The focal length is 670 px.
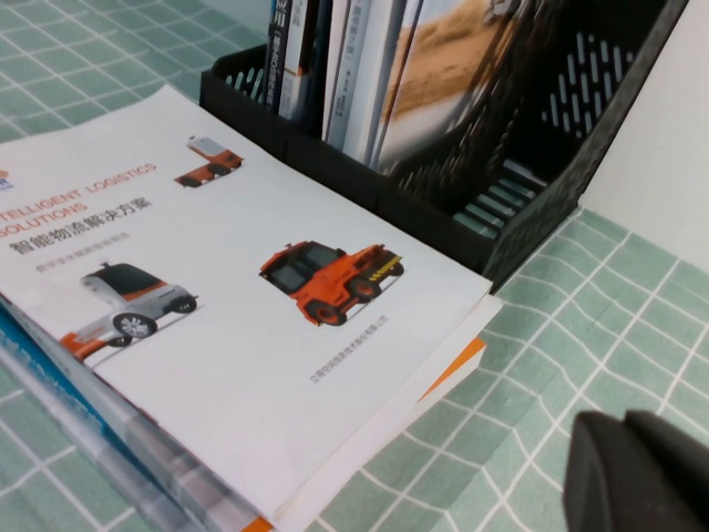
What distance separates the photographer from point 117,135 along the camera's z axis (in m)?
0.480

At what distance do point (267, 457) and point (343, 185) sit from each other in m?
0.221

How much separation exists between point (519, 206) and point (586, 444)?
0.578m

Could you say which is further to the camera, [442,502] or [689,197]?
[689,197]

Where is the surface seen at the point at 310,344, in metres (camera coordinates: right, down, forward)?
(-0.020, 0.038, 0.364)

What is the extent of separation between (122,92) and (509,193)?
39.6 cm

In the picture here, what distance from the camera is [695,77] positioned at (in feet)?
1.838

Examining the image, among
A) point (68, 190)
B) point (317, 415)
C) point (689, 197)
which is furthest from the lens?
point (689, 197)

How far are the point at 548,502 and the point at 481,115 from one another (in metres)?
0.299

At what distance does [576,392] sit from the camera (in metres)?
0.468

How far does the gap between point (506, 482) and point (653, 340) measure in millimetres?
223

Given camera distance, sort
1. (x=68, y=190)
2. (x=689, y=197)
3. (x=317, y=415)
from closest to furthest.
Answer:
(x=317, y=415) → (x=68, y=190) → (x=689, y=197)

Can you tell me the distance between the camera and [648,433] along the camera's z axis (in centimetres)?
10.2

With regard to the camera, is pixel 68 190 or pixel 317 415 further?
pixel 68 190

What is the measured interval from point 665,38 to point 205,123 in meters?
0.373

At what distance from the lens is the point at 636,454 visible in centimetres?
9.5

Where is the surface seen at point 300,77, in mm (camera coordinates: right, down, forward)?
(-34, -149, 504)

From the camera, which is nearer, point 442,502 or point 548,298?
point 442,502

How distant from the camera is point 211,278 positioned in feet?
1.279

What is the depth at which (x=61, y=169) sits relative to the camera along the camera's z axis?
440 mm

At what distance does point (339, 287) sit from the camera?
1.321ft

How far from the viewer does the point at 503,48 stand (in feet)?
1.654

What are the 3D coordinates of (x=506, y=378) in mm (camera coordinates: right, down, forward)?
(108, 70, 454)
